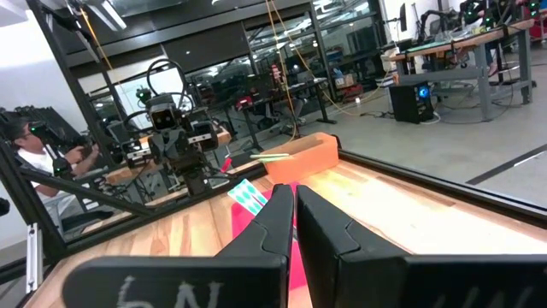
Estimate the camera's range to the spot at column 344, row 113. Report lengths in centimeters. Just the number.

493.1

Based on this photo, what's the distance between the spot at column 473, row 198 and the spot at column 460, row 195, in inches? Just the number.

0.8

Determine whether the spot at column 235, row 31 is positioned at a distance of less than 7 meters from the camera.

Yes.

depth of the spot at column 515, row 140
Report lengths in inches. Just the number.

86.5

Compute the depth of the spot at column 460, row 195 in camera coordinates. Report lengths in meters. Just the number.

0.412

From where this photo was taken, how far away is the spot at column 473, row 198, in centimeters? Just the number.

39.3

